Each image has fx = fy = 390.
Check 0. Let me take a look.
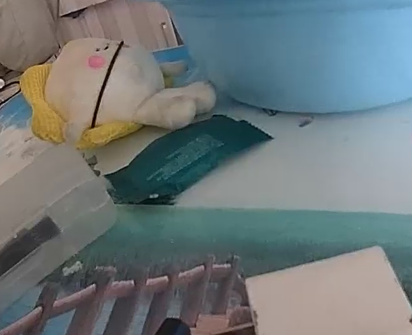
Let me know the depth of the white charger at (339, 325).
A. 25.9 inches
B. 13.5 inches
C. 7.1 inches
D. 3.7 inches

D.

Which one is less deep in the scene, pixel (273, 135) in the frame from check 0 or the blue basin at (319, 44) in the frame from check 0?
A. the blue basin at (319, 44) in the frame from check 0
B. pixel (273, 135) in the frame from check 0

A.

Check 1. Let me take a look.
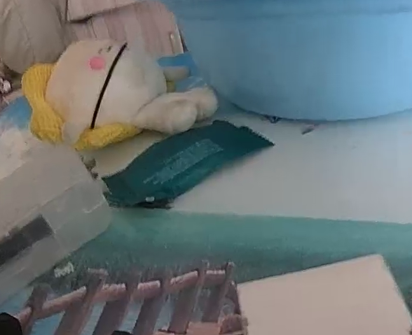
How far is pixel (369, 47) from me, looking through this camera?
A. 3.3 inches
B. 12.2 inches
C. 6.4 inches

C.

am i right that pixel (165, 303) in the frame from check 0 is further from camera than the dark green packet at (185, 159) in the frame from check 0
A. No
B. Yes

A.

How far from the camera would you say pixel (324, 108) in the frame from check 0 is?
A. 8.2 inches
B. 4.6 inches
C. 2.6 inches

A.

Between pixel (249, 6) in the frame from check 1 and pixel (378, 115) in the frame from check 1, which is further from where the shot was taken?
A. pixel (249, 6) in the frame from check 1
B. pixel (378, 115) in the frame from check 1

B.

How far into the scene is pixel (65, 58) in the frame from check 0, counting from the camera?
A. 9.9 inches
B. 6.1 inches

A.

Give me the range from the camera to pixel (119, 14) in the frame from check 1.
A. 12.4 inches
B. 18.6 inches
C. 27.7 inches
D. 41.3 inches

D.

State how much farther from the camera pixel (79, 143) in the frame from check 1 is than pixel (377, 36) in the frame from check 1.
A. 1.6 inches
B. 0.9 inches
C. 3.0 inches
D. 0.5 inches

C.

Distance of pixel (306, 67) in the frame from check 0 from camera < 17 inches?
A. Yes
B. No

A.

